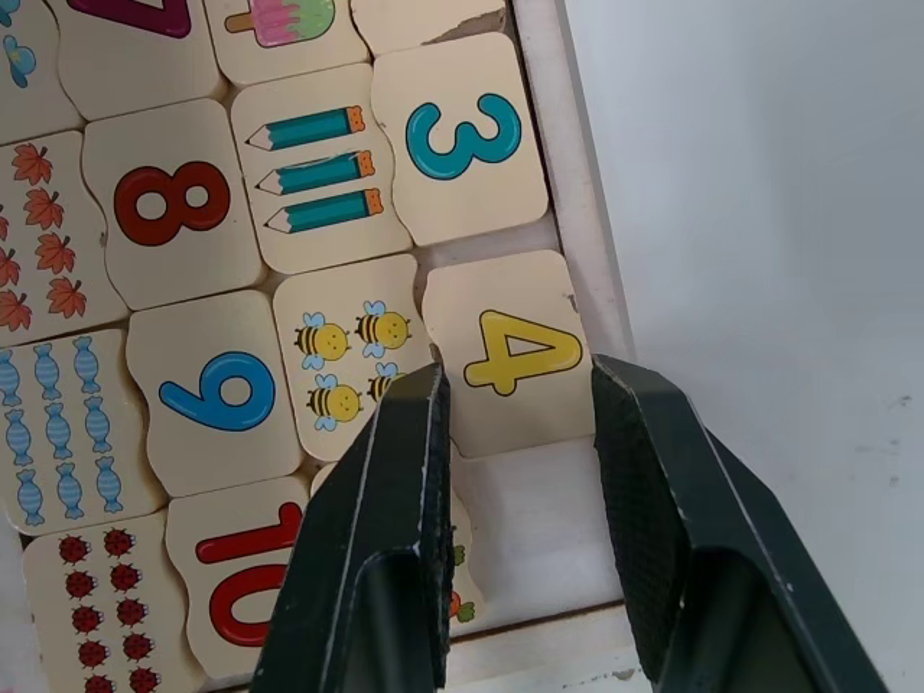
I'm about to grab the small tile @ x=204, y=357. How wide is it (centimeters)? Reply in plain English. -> The breadth of the small tile @ x=204, y=357 is about 2.6 cm.
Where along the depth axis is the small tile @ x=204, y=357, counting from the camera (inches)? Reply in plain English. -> The distance from the camera to the small tile @ x=204, y=357 is 4.2 in.
